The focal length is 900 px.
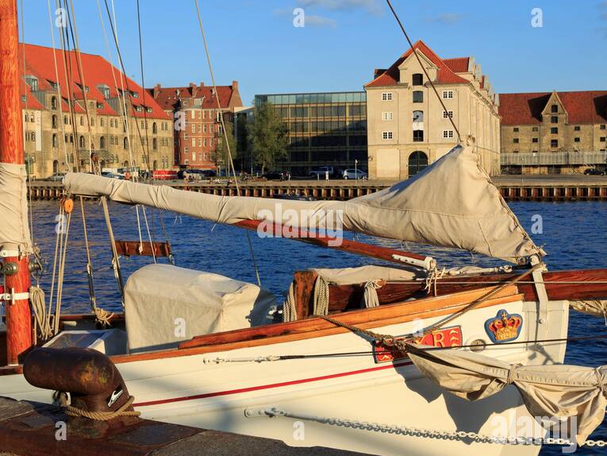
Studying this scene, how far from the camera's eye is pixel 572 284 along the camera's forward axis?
10.2 meters

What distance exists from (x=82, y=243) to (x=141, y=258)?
39.4ft

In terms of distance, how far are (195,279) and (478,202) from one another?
3.57 meters

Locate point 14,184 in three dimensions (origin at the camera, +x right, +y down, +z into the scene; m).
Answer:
(-3.67, -0.55, 11.48)

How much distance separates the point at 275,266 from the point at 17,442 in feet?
129

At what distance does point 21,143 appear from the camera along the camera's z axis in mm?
11410

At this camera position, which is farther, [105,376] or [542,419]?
[542,419]

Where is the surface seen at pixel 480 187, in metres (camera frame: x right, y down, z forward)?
(1.97, -0.45, 10.09)

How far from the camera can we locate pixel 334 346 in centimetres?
987

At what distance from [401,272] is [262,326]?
7.07 ft

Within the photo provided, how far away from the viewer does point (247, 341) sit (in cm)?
985

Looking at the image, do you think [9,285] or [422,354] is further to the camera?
[9,285]

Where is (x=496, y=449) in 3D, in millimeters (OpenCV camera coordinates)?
(2324, 2663, 10799)

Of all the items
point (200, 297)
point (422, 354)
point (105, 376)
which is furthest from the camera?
point (200, 297)

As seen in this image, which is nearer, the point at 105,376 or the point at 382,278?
the point at 105,376

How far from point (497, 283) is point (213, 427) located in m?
3.62

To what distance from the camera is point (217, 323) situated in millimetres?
10532

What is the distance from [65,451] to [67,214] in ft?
21.1

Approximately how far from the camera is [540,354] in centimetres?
1058

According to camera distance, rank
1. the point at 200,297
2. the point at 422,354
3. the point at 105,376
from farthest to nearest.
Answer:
the point at 200,297 > the point at 422,354 > the point at 105,376

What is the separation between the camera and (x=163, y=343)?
10.9m

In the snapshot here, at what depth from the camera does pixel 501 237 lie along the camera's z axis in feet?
33.0

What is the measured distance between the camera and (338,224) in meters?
10.8
